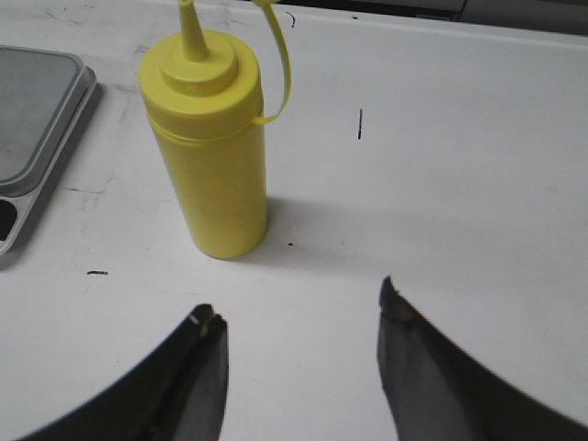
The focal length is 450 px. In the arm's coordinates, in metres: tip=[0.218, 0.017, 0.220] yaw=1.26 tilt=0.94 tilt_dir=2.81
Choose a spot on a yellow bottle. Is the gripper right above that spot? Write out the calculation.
Yellow bottle: pixel (198, 75)
Spot straight below the gripper: (293, 439)
Offset right in the picture ≈ -0.045 m
Offset up in the picture ≈ 0.135 m
Picture right, in the arm's axes = (cos(yaw), sin(yaw)) = (cos(1.26), sin(1.26)) = (0.306, 0.952)
Picture up, in the arm's axes = (-sin(yaw), cos(yaw)) = (-0.952, 0.306)
Move = offset right × picture right + offset up × picture up = -0.045 × (0.306, 0.952) + 0.135 × (-0.952, 0.306) = (-0.142, -0.002) m
Target = tip + move = (0.218, 0.017) + (-0.142, -0.002) = (0.076, 0.015) m
Distance to move = √((-0.142)² + (-0.002)²) = 0.142 m
Lined up (within 0.02 m)? 0.142 ≥ 0.02, so no
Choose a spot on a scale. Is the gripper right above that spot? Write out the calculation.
Scale: pixel (46, 86)
Spot straight below the gripper: (293, 439)
Offset right in the picture ≈ -0.208 m
Offset up in the picture ≈ 0.266 m
Picture right, in the arm's axes = (cos(yaw), sin(yaw)) = (cos(1.26), sin(1.26)) = (0.306, 0.952)
Picture up, in the arm's axes = (-sin(yaw), cos(yaw)) = (-0.952, 0.306)
Move = offset right × picture right + offset up × picture up = -0.208 × (0.306, 0.952) + 0.266 × (-0.952, 0.306) = (-0.317, -0.117) m
Target = tip + move = (0.218, 0.017) + (-0.317, -0.117) = (-0.099, -0.100) m
Distance to move = √((-0.317)² + (-0.117)²) = 0.338 m
Lined up (within 0.02 m)? 0.338 ≥ 0.02, so no
